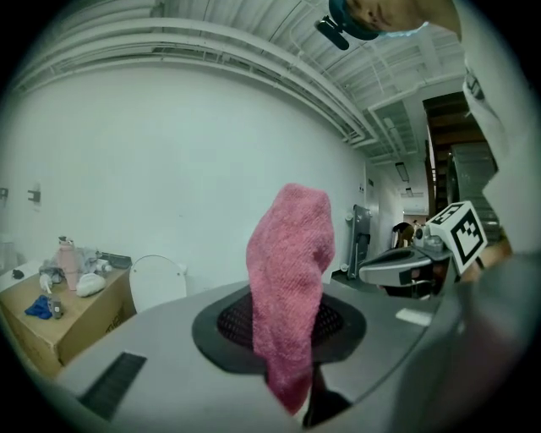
Question: How far does the camera sit from pixel 156,191 in metres?
Answer: 0.733 m

Question: Estimate depth: pixel 154,209. Answer in metres.
Answer: 0.728 m

Question: Depth ordering question: pixel 179,293 in front of pixel 243,231 relative to the camera?
Answer: yep

Question: Checking: how far is pixel 341,275 from my camera right now in metres?
Answer: 1.732 m

Question: Can you tell how far pixel 221,184 is from the camera in metres?
Answer: 0.969 m

Question: depth of pixel 197,221
Answer in metres.
Answer: 0.887 m

